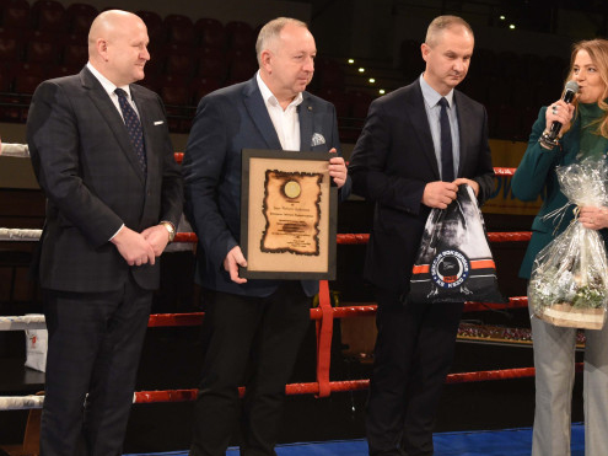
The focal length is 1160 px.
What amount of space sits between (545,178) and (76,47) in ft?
26.7

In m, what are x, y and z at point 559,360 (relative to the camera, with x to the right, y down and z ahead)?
(0.83, 0.43, 3.74)

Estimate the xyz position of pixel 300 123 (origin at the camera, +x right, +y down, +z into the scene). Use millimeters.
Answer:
(-11, -343, 3806)

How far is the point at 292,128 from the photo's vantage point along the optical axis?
381cm

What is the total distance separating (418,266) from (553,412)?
650 mm

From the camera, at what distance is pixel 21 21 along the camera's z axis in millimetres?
11161

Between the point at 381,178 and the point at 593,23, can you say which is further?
the point at 593,23

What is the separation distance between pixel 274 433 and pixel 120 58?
52.2 inches

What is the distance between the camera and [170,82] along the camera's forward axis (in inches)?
451

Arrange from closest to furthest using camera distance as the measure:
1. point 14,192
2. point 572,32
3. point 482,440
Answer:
point 482,440 < point 14,192 < point 572,32

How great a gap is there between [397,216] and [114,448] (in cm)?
119

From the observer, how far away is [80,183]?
332cm

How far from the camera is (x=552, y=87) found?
545 inches

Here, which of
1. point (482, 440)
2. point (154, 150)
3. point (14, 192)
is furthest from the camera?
point (14, 192)

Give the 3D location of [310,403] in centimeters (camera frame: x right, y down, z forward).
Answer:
(4, 96, 636)

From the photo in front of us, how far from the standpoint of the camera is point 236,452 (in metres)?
4.48

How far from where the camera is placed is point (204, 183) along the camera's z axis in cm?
368

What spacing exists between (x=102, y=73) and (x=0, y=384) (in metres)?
1.85

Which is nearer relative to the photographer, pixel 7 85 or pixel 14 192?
pixel 14 192

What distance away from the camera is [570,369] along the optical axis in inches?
149

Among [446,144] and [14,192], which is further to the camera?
[14,192]

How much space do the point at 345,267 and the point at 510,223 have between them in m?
1.82

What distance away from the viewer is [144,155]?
3.51 metres
